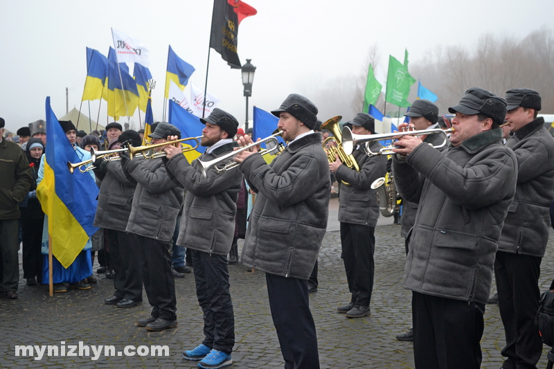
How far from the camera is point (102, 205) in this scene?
736cm

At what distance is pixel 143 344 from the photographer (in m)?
5.51

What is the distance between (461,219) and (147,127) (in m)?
5.70

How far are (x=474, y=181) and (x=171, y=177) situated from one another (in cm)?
349

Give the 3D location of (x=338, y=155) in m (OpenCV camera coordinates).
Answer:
(0.64, -0.30, 5.89)

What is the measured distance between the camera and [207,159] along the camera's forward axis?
5391 mm

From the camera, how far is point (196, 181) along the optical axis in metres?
5.17

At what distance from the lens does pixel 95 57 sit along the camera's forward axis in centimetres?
1325

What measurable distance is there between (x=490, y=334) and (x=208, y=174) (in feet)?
10.5

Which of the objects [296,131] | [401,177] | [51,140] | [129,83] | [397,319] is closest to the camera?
[401,177]

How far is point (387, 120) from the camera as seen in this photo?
653 inches

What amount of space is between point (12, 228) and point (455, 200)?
6.49 metres

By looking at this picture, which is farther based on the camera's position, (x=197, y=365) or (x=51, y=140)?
(x=51, y=140)

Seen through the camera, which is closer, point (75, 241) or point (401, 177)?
point (401, 177)

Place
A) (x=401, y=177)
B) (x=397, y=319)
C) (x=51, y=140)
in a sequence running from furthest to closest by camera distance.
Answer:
(x=51, y=140), (x=397, y=319), (x=401, y=177)

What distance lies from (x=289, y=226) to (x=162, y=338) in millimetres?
2356

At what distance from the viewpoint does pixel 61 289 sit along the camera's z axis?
790 cm

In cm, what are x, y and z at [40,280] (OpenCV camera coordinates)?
(-347, 140, 829)

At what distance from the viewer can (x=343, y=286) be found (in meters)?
8.06

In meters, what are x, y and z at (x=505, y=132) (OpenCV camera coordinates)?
(2.13, -0.49, 5.28)

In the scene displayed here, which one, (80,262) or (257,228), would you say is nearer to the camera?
(257,228)

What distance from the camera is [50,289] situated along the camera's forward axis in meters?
7.67

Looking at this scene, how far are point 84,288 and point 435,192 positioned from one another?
6.09 metres
